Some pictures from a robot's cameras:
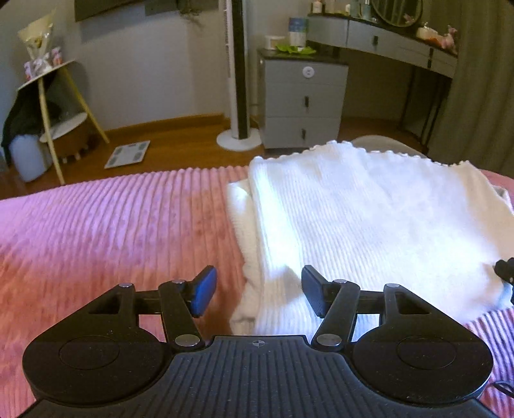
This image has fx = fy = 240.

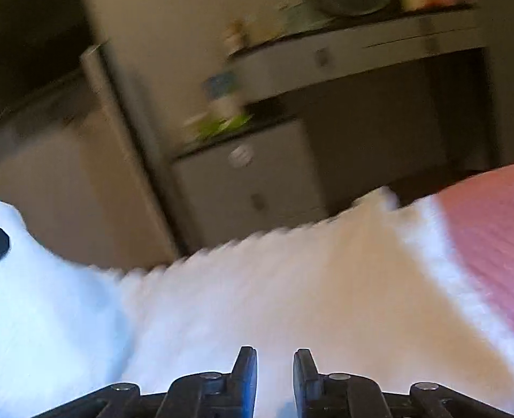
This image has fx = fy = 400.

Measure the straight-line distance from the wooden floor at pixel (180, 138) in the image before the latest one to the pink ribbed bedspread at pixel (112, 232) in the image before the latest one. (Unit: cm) It's about 132.6 cm.
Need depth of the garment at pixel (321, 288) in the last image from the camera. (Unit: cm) It's 22.4 cm away.
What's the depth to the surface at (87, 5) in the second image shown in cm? Maybe 128.8 cm.
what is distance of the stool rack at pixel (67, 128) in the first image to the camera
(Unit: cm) 109.5 cm or so.
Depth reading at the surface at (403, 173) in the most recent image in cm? It's 164.7 cm away.
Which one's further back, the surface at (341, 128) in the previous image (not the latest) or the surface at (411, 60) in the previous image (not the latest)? The surface at (341, 128) in the previous image (not the latest).
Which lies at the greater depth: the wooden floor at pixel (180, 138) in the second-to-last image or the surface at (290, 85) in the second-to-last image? The wooden floor at pixel (180, 138) in the second-to-last image is deeper.
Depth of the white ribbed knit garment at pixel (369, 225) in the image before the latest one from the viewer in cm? Around 21.5 cm.
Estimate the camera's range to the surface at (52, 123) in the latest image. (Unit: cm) Approximately 146.4 cm.
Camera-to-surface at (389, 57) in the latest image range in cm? The surface at (389, 57) in the latest image sits about 112.3 cm away.
